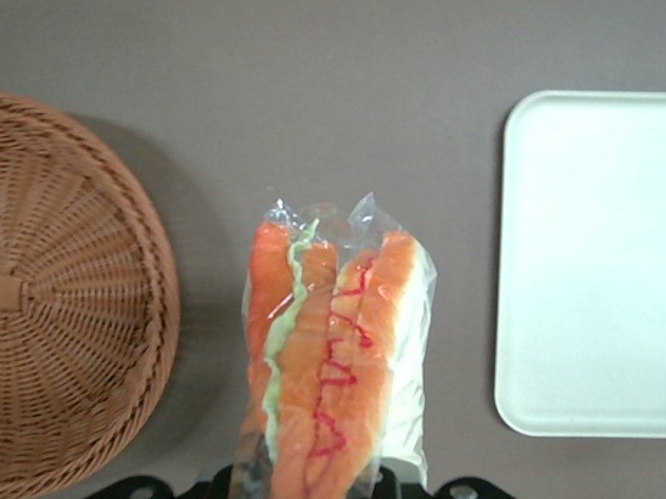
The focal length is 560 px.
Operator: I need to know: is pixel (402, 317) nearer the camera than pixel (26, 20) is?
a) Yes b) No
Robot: a
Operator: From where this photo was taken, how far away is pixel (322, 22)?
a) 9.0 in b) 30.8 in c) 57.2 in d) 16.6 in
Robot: d
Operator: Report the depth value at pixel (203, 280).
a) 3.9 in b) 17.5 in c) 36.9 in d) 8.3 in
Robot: b
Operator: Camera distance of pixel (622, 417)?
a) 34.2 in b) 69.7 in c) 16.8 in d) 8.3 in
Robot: c
